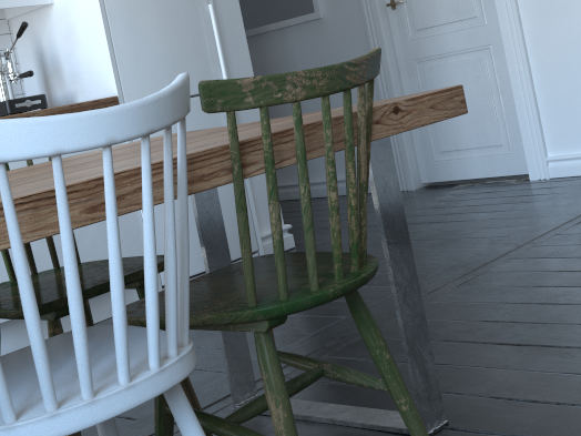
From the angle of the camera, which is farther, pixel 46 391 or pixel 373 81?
pixel 373 81

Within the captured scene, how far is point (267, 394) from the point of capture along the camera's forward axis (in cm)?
168

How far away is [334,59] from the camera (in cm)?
613

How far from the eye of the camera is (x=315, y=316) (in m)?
3.36

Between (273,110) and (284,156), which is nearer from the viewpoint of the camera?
(284,156)

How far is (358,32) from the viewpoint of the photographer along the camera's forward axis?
594 centimetres

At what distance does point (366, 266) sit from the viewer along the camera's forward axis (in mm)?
1784

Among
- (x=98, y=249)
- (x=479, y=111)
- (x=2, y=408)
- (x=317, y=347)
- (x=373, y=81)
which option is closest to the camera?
(x=2, y=408)

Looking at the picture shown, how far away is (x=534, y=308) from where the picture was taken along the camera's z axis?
291 cm

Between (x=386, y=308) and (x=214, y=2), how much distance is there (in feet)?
6.34

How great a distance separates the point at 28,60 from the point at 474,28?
8.15 feet

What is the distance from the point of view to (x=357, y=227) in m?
1.74

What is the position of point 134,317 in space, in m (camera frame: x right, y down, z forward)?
(-0.28, 0.17, 1.77)

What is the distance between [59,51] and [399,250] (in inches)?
102

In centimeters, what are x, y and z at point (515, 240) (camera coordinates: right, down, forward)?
(89, 8, 389)

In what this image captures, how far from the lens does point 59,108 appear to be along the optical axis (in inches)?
150

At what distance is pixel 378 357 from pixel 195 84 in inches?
103

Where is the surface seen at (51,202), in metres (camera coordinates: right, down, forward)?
(-0.33, -0.02, 1.35)

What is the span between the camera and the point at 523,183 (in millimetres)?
5293

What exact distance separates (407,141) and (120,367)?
469 cm

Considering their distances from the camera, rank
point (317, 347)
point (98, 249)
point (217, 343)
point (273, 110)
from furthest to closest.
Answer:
point (273, 110), point (98, 249), point (217, 343), point (317, 347)

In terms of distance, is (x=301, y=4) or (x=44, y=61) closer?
(x=44, y=61)

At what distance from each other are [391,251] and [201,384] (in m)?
0.99
